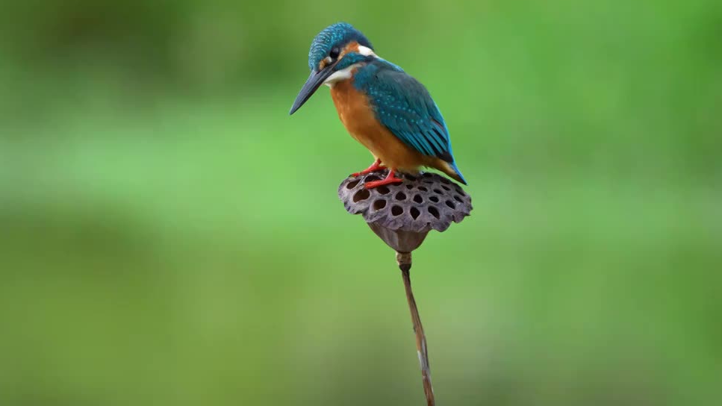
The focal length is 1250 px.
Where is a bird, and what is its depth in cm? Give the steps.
Pixel: (378, 106)
Edges: (316, 35), (461, 182)
Size in the image = sqrt((461 - 316)^2 + (182 - 35)^2) = 206 px
True size: about 12.8 cm
Distance from the camera = focal length * true size / size in the image = 1250 * 12.8 / 206 = 77.7 cm
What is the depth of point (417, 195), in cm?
75.8
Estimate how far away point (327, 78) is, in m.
0.770
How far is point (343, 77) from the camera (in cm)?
77.4
